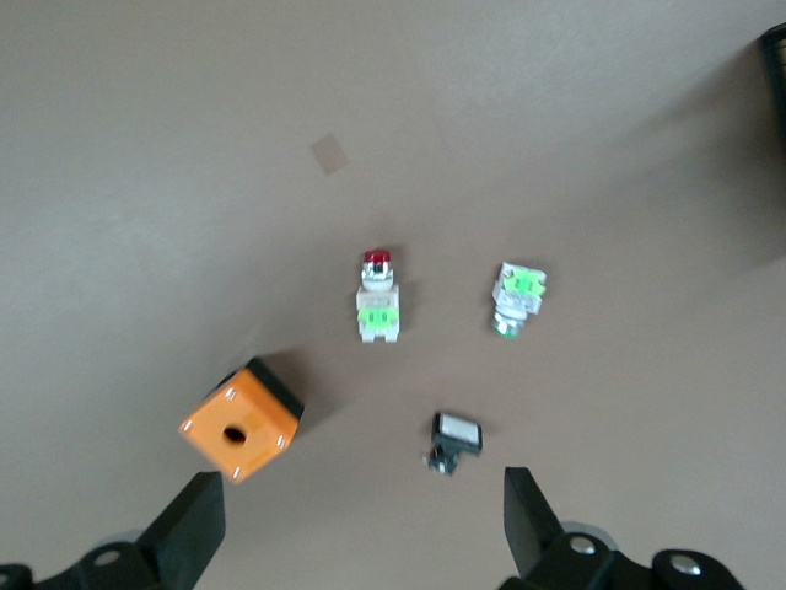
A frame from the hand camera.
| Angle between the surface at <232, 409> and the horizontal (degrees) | 2 |
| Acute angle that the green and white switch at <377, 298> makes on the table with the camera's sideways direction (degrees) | 90 |
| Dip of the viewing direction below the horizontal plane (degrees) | 72 |
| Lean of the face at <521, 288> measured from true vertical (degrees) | 82 |
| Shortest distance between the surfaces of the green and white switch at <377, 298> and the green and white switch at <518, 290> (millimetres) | 82 |
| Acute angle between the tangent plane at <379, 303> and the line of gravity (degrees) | 88 |
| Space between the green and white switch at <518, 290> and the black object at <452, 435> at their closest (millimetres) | 99 |
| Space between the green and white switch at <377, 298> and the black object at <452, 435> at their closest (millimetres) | 91 |
